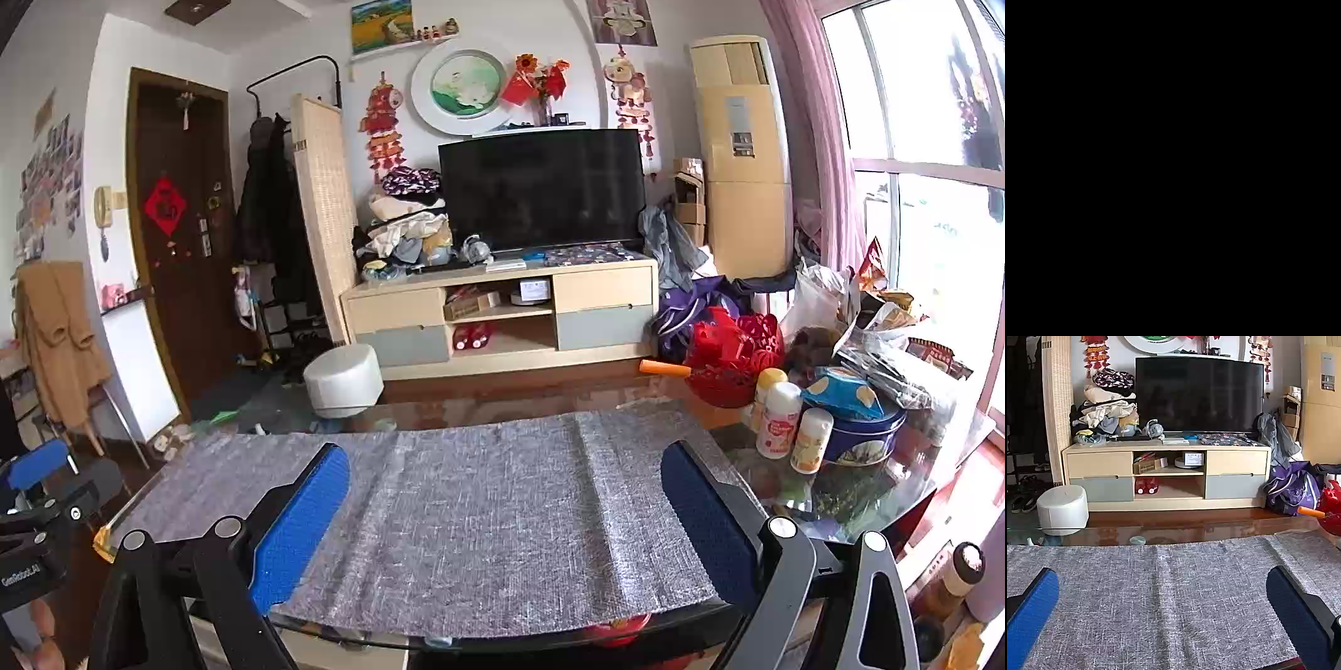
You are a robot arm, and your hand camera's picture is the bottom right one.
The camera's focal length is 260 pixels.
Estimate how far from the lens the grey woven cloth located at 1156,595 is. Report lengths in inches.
Its depth is about 19 in.

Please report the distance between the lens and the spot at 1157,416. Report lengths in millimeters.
Looks like 1979 mm.

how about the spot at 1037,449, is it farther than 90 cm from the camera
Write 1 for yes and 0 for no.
1

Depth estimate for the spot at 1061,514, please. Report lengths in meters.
Its depth is about 1.33 m.

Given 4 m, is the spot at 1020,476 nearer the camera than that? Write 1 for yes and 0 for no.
1

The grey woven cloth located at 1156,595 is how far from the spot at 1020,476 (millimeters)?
The distance is about 2084 mm.

